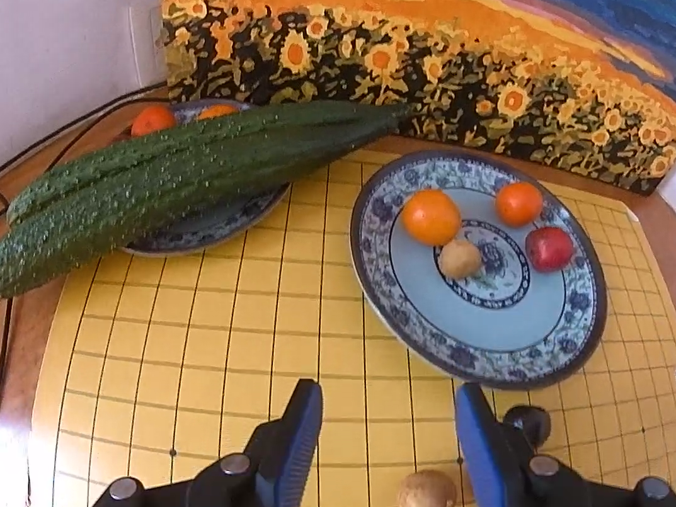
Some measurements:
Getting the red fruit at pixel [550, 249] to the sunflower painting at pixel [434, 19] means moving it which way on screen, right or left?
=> Left.
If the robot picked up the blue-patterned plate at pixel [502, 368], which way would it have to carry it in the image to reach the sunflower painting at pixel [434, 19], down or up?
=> Up.
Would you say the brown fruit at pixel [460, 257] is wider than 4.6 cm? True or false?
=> False.
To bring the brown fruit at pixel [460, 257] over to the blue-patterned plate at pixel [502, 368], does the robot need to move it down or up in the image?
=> Down.
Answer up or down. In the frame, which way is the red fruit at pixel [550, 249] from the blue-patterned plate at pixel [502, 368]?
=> Up.
